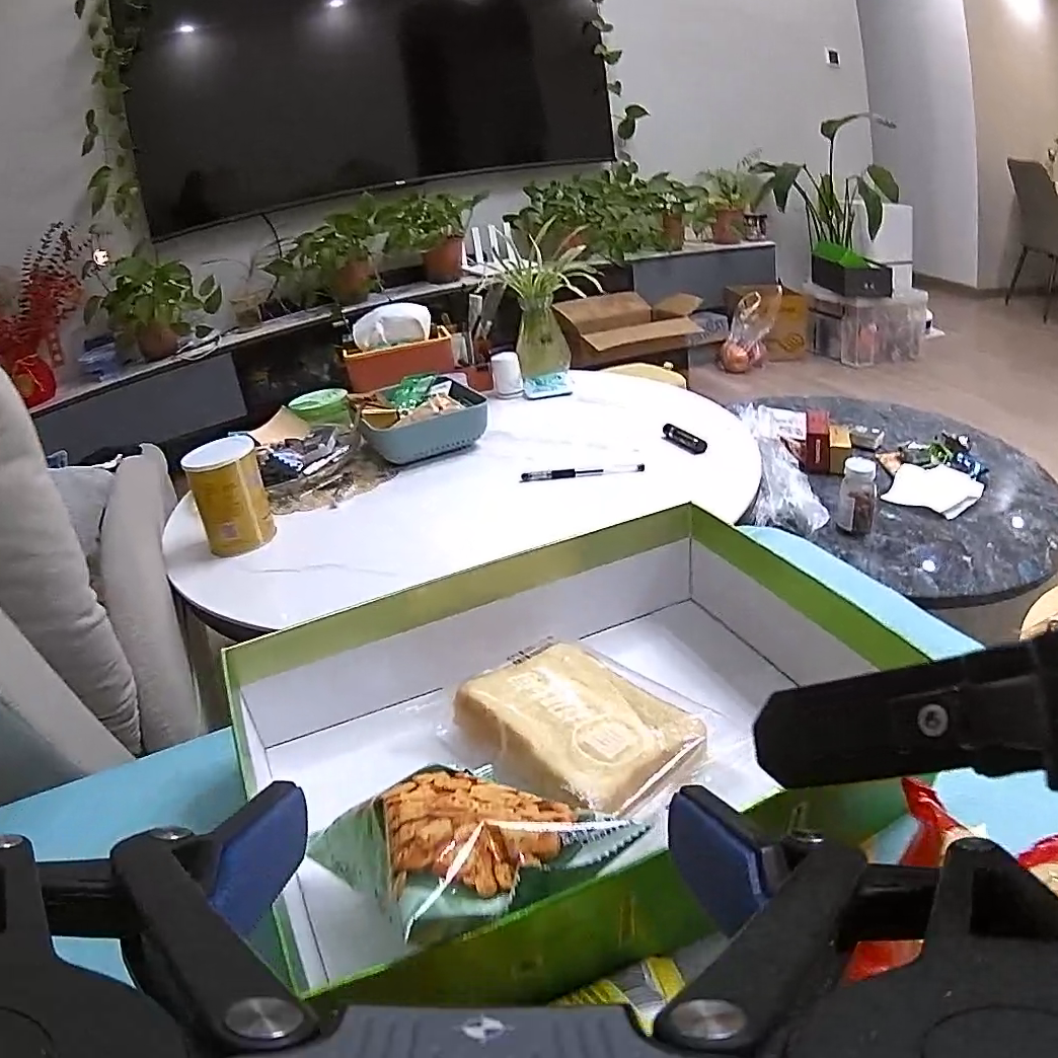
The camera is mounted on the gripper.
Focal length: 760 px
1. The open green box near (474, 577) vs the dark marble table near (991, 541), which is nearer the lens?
The open green box.
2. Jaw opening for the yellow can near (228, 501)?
Approximately 7.8 cm.
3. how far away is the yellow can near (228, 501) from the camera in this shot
Approximately 79.1 cm.
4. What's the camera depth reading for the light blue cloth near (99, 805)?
Approximately 37.0 cm.
